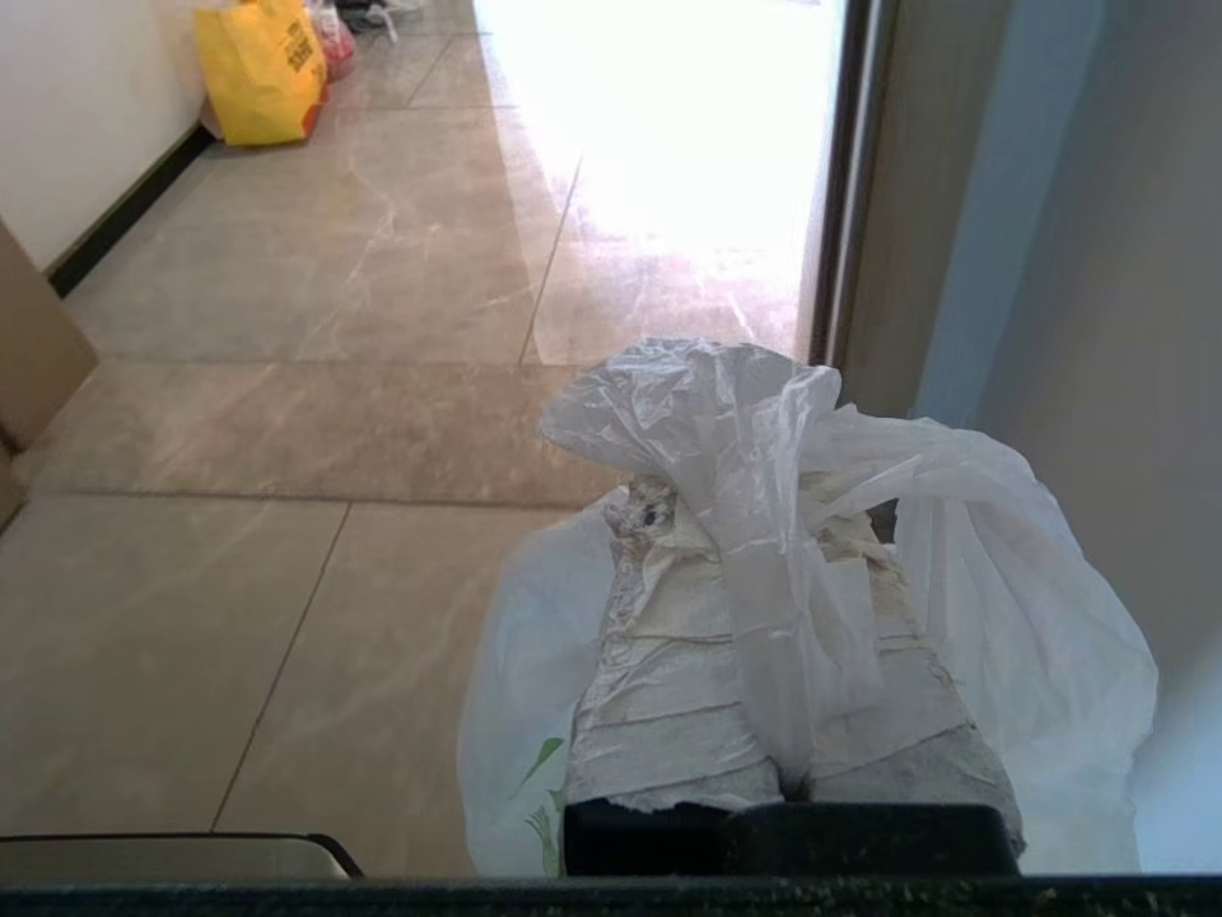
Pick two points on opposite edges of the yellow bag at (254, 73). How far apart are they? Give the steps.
Physical size ≈ 24.3 cm
Edge pixels: (206, 83), (324, 59)
Size in pixels = √((324 − 206)² + (83 − 59)²) = 120 px
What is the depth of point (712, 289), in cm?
128.2
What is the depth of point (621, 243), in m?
1.376
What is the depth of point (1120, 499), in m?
0.540
